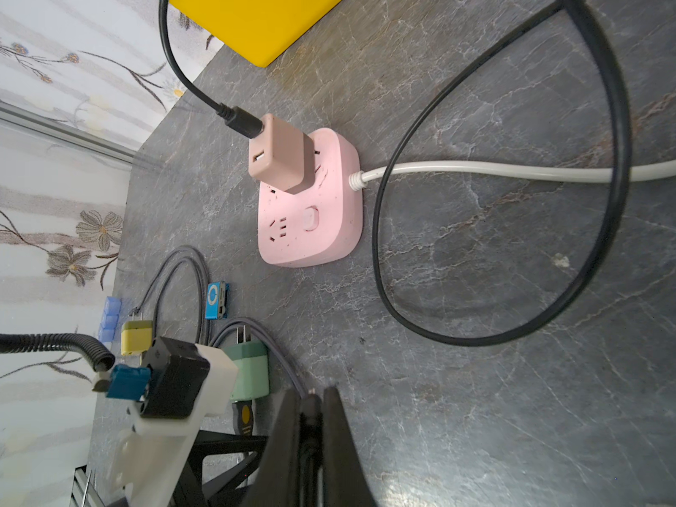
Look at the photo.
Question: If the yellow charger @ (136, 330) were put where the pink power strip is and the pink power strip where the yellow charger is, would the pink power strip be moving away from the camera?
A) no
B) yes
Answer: B) yes

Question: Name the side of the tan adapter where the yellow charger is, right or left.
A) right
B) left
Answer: B) left

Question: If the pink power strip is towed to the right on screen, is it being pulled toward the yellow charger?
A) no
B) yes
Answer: A) no

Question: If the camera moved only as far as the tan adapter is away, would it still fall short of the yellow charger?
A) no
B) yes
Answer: B) yes

